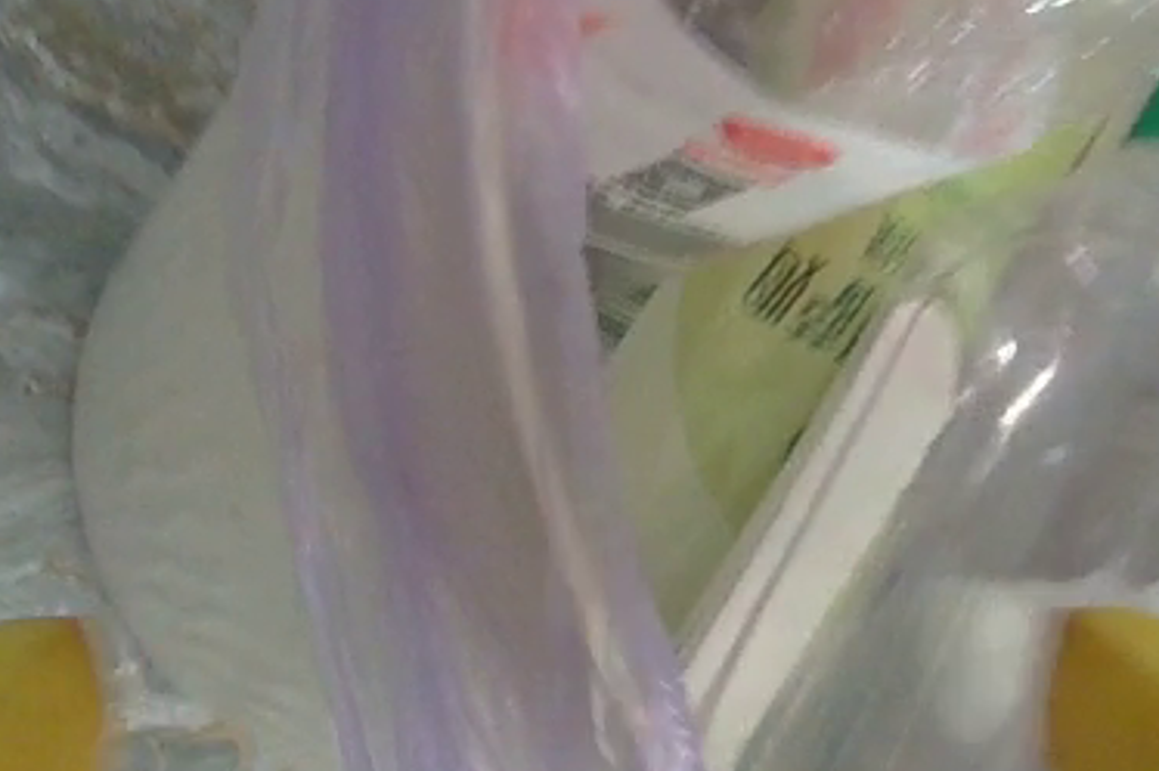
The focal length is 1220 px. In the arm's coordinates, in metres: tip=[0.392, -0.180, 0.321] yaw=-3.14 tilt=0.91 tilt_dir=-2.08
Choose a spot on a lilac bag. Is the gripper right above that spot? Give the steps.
Lilac bag: pixel (447, 413)
Where the gripper would land: (2, 635)
Error right in the image ≈ -0.004 m
Error up in the image ≈ 0.022 m
Image right, in the arm's axes = (cos(yaw), sin(yaw)) = (cos(-3.14), sin(-3.14)) = (-1.000, -0.002)
Image up, in the arm's axes = (-sin(yaw), cos(yaw)) = (0.002, -1.000)
Move = error right × image right + error up × image up = -0.004 × (-1.000, -0.002) + 0.022 × (0.002, -1.000) = (0.004, -0.022) m
New position = tip + move = (0.392, -0.180) + (0.004, -0.022) = (0.396, -0.202) m
Distance to move = √(0.004² + (-0.022)²) = 0.022 m
Lined up (within 0.02 m)? 0.022 ≥ 0.02, so no
